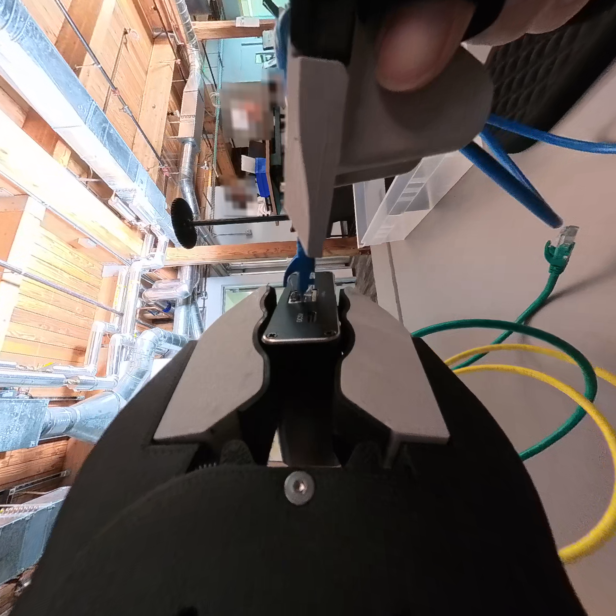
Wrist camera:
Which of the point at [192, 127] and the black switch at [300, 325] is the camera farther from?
I'd go with the point at [192, 127].
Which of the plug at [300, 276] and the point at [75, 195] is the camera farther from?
I'd go with the point at [75, 195].
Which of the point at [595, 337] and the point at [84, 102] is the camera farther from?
I'd go with the point at [84, 102].
